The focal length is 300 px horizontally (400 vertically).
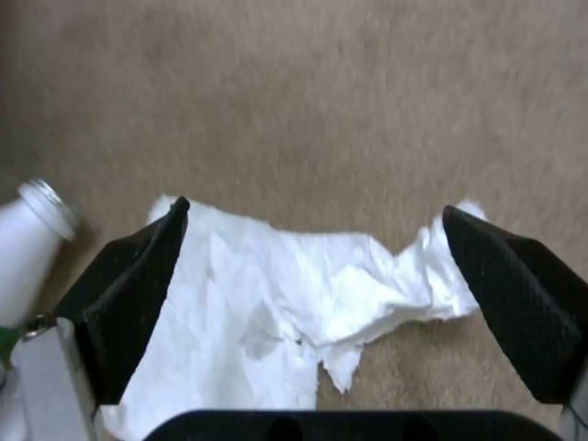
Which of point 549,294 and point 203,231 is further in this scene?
point 203,231

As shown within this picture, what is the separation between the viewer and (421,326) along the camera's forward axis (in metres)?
0.199

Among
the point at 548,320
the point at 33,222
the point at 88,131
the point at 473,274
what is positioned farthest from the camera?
the point at 88,131

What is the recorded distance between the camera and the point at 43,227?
169 millimetres

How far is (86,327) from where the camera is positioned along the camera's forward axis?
6.8 cm

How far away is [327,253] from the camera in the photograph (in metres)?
0.198

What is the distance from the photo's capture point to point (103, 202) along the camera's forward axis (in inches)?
8.06

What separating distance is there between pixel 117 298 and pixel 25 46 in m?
0.268

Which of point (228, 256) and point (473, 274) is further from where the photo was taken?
point (228, 256)

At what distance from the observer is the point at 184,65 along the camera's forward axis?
24.3cm

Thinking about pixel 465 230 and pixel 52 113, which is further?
pixel 52 113

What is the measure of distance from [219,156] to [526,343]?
0.639ft

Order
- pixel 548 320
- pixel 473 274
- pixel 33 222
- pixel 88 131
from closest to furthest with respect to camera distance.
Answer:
pixel 548 320
pixel 473 274
pixel 33 222
pixel 88 131

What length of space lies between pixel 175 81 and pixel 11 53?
13.3 cm

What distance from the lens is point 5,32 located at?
24.2 centimetres

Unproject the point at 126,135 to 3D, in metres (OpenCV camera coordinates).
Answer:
(-0.127, -0.048, 0.221)

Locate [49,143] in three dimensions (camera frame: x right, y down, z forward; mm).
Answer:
(-181, -43, 216)

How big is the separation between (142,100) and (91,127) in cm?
3.9

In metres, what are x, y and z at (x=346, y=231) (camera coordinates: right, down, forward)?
(0.036, 0.006, 0.211)

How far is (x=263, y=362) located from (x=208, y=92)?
0.529 feet

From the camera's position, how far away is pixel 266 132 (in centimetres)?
23.0

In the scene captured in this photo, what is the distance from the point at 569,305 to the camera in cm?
7.0
